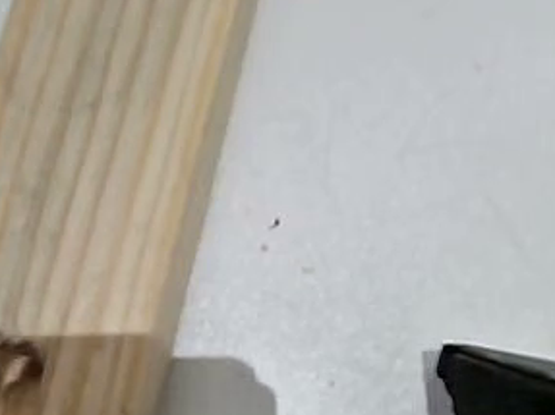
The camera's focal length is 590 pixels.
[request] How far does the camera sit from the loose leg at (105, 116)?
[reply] 0.089 m.
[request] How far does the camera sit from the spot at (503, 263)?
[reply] 0.111 m.
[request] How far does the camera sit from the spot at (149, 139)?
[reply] 0.089 m.
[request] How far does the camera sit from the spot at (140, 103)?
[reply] 0.091 m.
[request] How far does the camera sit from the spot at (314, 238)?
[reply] 0.108 m.
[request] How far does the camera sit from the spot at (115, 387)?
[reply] 0.073 m.
